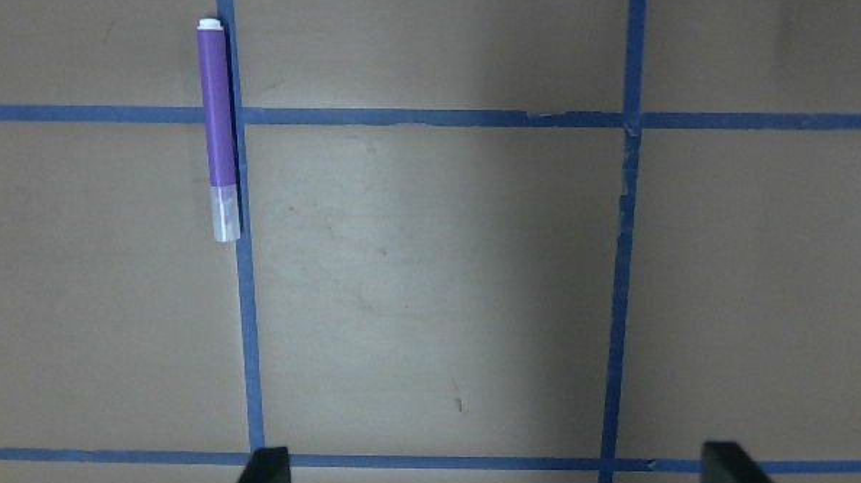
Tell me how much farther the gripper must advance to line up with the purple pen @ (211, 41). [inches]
roughly 9.6 inches
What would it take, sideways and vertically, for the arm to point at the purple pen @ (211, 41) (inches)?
left 5.7 inches / up 5.2 inches
